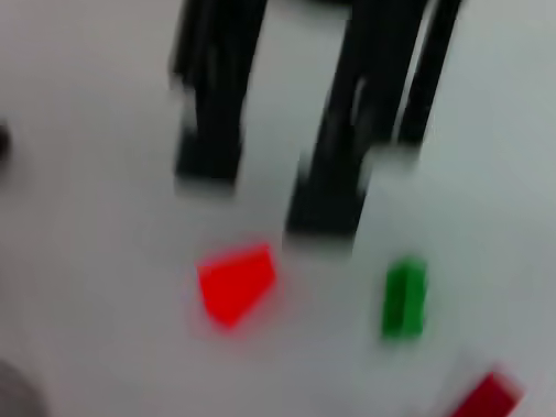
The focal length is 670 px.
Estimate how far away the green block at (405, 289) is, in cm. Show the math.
Real span ≈ 3.2 cm
Edge pixels: (402, 338), (407, 258)
Span in pixels = √((407 − 402)² + (338 − 258)²) = 80 px
Distance from the camera = focal length × real span / span in pixels = 670 × 3.2 / 80 = 26.8 cm
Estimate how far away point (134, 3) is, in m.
0.35
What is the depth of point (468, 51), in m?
0.33
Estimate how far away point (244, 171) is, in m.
0.31
